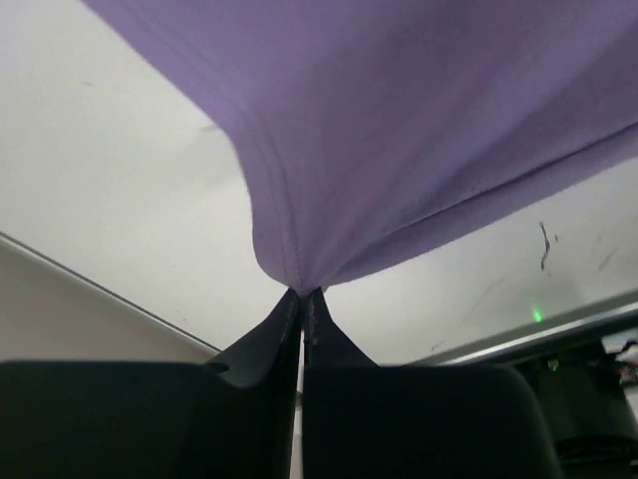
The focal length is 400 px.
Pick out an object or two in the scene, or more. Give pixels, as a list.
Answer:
- pinched hem [300,277]

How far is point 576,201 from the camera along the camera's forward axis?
205 mm

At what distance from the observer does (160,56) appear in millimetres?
174

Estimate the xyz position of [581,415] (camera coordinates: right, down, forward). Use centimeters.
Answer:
(17.1, 11.4, 25.6)

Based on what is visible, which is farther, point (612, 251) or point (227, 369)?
point (612, 251)

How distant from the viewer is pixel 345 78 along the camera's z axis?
0.542ft

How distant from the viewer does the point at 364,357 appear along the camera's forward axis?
8.1 centimetres

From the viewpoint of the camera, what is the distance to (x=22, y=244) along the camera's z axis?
0.911 ft

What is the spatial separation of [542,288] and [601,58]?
0.147m

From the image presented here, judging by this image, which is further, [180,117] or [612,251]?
[612,251]

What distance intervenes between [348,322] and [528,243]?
0.452 ft

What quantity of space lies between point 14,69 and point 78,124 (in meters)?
0.032

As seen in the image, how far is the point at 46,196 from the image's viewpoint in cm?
24.2

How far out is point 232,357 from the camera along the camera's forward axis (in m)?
0.080

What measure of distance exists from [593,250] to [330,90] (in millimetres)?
178

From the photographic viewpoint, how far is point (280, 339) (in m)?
0.091

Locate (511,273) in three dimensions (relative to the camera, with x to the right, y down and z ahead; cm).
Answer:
(12.0, 2.1, 24.8)

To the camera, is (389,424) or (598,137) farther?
(598,137)
